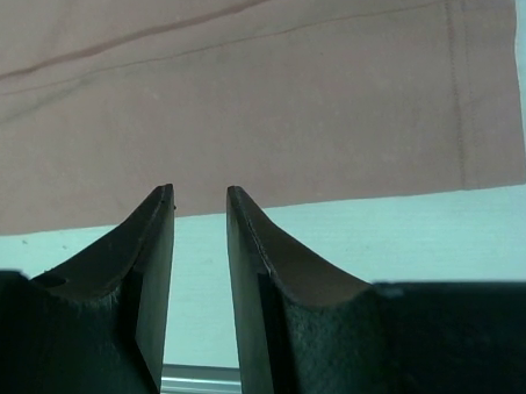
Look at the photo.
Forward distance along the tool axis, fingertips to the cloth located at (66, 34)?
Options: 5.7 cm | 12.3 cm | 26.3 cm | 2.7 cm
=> 12.3 cm
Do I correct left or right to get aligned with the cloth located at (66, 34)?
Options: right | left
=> left
